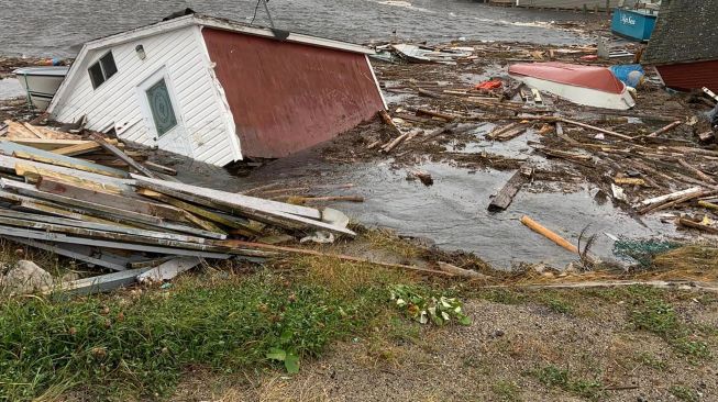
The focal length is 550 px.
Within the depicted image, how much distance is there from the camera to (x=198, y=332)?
5512 millimetres

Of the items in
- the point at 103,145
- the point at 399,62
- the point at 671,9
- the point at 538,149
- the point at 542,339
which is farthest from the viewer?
the point at 399,62

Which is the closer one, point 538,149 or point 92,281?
point 92,281

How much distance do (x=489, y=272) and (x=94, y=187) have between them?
6.29 metres

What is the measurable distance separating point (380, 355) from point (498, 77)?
23.4 meters

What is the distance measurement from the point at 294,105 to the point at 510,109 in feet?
31.7

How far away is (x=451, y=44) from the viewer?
39000 mm

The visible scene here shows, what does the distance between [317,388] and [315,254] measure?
313cm

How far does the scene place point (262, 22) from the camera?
46906 mm

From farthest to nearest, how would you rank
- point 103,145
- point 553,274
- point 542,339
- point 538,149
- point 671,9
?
point 671,9
point 538,149
point 103,145
point 553,274
point 542,339

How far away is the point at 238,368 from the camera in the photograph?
536 cm

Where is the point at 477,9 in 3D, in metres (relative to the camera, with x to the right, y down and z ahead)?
(13.74, -22.20, 64.12)

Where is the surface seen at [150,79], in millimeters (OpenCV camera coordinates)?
(-5199, -3023, 13789)

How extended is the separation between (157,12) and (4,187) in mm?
46184

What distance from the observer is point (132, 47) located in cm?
1382

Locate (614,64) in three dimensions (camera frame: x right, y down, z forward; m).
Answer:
(14.38, -7.72, 31.23)

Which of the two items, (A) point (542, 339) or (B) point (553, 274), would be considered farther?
(B) point (553, 274)

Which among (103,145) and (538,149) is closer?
(103,145)

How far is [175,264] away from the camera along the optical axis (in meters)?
7.74

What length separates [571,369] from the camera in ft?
18.9

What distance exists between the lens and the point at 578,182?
13.9 meters

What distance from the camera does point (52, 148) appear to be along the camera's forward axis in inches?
464

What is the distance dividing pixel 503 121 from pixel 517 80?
251 inches
